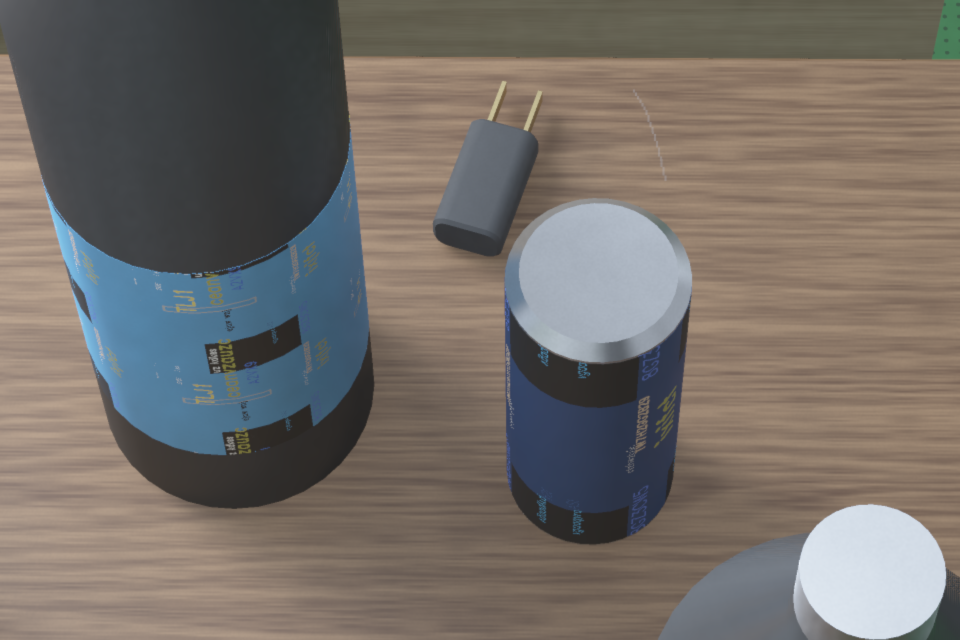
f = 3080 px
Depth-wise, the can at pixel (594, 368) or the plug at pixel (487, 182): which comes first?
can

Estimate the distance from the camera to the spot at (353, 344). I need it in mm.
939

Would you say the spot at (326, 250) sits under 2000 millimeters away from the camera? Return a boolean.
true

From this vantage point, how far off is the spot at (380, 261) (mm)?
1023

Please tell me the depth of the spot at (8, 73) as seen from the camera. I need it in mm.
1059

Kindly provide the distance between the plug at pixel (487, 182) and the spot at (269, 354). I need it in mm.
148

